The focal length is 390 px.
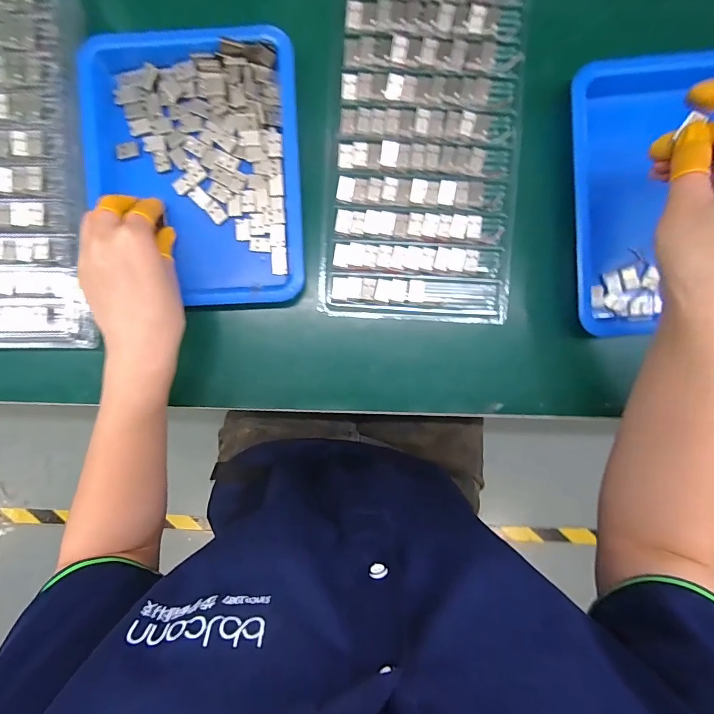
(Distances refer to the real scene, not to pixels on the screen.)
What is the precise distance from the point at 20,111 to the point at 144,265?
0.188 metres

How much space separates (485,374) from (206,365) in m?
0.256

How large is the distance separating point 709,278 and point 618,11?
0.262 m

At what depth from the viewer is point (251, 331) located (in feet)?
1.152

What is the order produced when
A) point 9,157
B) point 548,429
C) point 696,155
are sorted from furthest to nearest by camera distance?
point 548,429 → point 9,157 → point 696,155

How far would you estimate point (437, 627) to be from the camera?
0.197 metres

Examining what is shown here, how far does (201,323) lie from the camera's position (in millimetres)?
346

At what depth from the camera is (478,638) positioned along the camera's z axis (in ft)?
0.662

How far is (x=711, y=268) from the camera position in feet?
0.847

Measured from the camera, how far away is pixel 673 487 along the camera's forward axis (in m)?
0.310

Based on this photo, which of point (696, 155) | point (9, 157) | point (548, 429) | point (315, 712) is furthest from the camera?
point (548, 429)

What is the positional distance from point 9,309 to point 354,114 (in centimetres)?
33.3

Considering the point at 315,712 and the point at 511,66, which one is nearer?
the point at 315,712

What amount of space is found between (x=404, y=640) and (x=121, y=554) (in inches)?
9.81

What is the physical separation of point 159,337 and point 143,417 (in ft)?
0.212

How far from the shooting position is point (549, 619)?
0.234 meters

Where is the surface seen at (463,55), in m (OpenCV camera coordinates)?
(0.086, -0.250, 0.346)

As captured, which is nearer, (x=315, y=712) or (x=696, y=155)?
(x=315, y=712)

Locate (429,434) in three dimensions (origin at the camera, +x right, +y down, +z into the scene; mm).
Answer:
(95, 108, 536)

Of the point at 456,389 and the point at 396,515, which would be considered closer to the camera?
the point at 396,515

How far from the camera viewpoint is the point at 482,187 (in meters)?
0.352

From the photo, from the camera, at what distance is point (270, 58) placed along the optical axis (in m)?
0.324

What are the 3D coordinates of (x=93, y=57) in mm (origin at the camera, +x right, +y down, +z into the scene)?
(-212, -238, 307)
